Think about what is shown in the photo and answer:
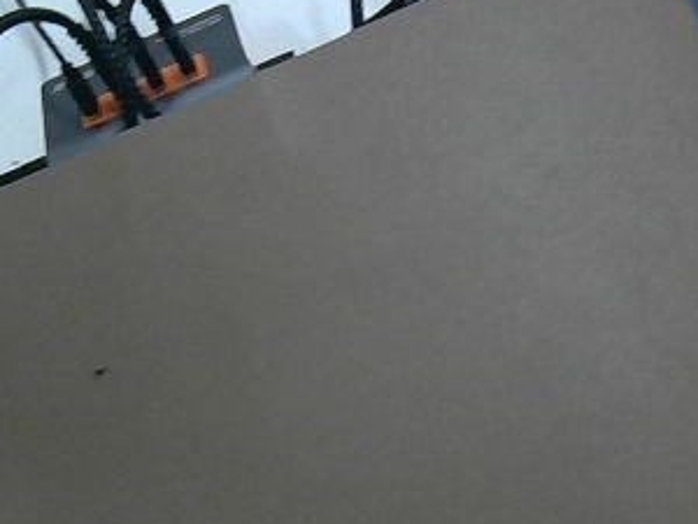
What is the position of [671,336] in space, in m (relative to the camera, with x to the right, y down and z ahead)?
(0.090, 0.021, 0.299)

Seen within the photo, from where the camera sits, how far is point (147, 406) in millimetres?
325

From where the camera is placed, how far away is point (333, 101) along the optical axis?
35.7cm

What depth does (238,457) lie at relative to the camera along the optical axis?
312 millimetres

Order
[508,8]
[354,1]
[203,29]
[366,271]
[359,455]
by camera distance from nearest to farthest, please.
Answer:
1. [359,455]
2. [366,271]
3. [508,8]
4. [354,1]
5. [203,29]

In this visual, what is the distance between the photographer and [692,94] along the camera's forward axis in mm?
330

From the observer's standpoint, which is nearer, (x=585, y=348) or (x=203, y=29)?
(x=585, y=348)

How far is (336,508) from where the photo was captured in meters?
0.298

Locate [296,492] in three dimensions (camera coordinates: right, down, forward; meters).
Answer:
(-0.015, 0.066, 0.303)

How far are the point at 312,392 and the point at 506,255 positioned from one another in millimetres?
70

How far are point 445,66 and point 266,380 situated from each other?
117 millimetres

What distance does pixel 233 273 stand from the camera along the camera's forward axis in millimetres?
338

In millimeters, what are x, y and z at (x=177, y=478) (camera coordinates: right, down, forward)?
(-50, 64, 313)

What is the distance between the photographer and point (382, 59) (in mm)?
360

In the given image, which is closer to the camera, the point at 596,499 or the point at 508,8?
the point at 596,499

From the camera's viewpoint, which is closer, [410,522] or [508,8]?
[410,522]

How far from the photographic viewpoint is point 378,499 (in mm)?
297

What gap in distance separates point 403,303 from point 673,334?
0.078 m

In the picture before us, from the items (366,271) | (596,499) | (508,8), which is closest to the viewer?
(596,499)

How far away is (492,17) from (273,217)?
0.097m

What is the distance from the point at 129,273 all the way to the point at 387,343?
89 mm

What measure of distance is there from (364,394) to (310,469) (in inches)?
1.05

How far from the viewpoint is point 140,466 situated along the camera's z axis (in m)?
0.317
